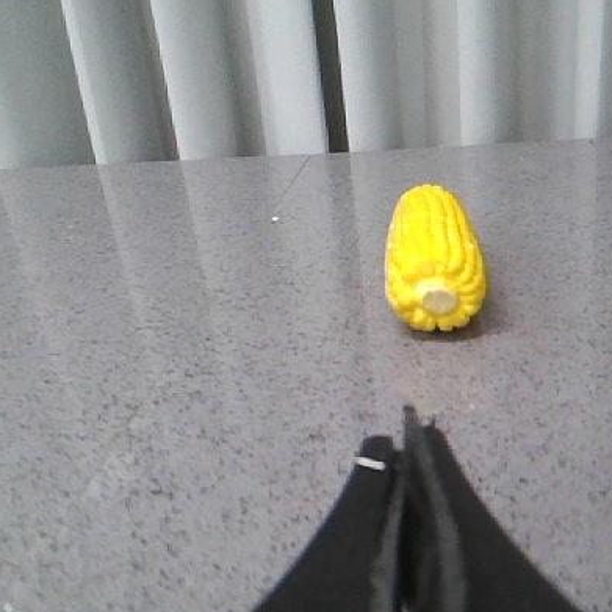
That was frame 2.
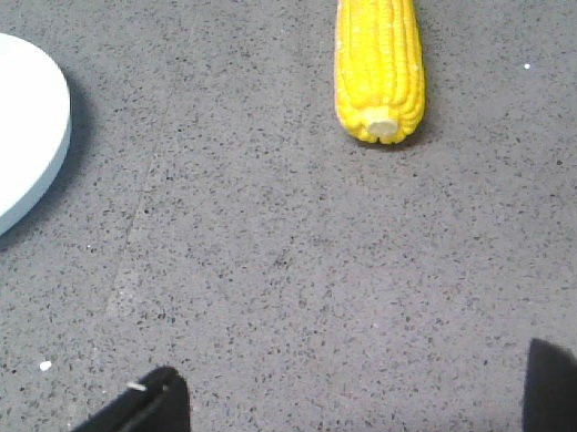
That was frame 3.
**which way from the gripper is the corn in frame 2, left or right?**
Right

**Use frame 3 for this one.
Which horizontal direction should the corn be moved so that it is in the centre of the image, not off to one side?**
Left

